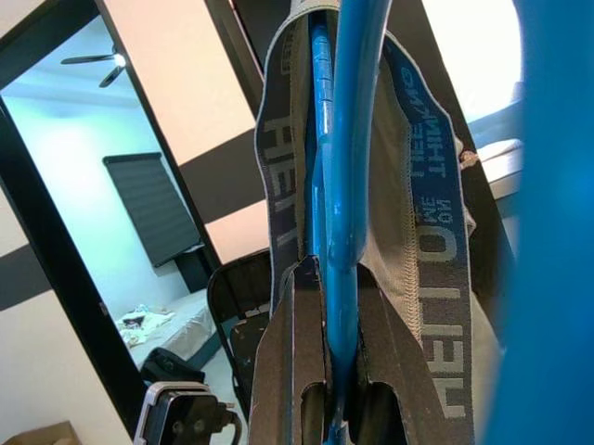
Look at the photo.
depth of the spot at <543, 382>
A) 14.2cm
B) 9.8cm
B) 9.8cm

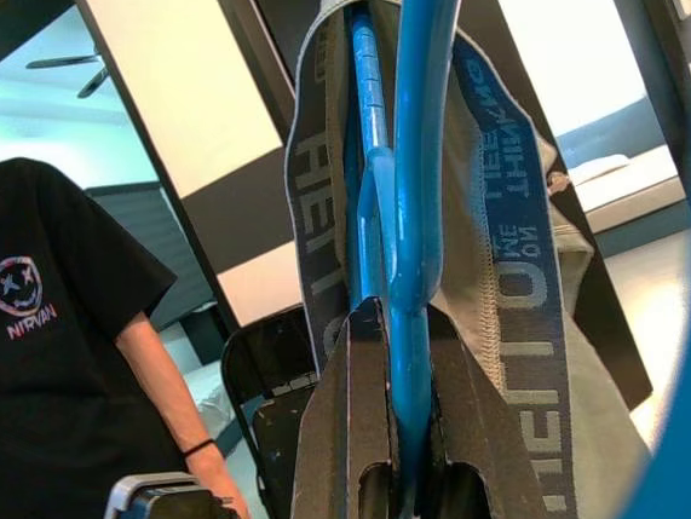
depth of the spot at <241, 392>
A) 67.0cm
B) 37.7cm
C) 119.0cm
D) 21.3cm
C) 119.0cm

